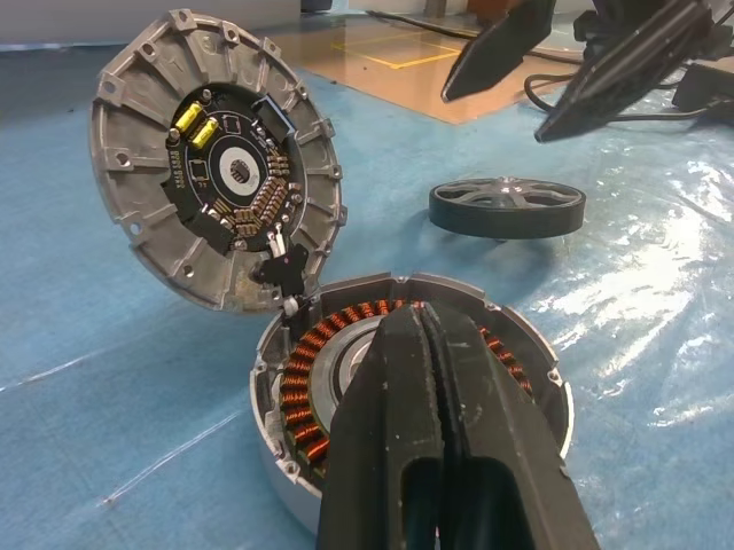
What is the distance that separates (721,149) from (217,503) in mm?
521

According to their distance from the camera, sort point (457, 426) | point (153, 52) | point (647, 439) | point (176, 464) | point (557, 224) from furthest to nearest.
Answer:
1. point (557, 224)
2. point (647, 439)
3. point (176, 464)
4. point (153, 52)
5. point (457, 426)

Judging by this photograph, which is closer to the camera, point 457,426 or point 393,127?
point 457,426

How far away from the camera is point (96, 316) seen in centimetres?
18.8

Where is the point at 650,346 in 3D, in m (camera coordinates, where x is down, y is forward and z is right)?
(0.029, 0.200, 0.129)

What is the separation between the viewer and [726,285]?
9.65 inches

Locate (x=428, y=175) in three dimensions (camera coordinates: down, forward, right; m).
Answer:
(-0.075, 0.317, 0.044)

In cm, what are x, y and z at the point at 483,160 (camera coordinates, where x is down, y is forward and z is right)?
(-9.4, 34.6, 9.0)

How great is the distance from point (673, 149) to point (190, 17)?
1.458 ft

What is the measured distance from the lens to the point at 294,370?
0.451ft

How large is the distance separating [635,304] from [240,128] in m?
0.203

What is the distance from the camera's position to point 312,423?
0.408 feet

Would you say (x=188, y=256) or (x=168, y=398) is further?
(x=168, y=398)

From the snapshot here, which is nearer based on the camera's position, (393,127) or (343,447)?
(343,447)

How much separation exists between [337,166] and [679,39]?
0.138 metres

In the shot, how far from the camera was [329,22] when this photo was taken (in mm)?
759

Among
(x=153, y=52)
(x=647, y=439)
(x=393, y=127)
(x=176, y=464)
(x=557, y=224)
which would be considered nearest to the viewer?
(x=153, y=52)

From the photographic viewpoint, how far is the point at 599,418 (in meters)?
0.167

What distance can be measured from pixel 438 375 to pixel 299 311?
8.6 cm

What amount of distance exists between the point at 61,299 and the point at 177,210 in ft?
0.370

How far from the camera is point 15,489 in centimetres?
13.1

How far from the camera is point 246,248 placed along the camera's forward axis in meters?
0.139

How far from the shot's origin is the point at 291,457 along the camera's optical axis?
11.8cm
